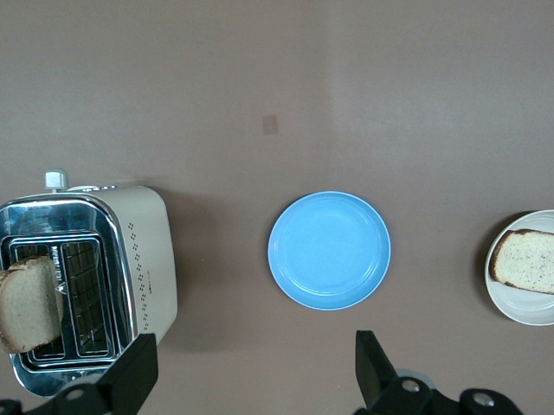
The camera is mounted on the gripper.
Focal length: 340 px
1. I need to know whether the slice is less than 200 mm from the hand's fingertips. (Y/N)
N.
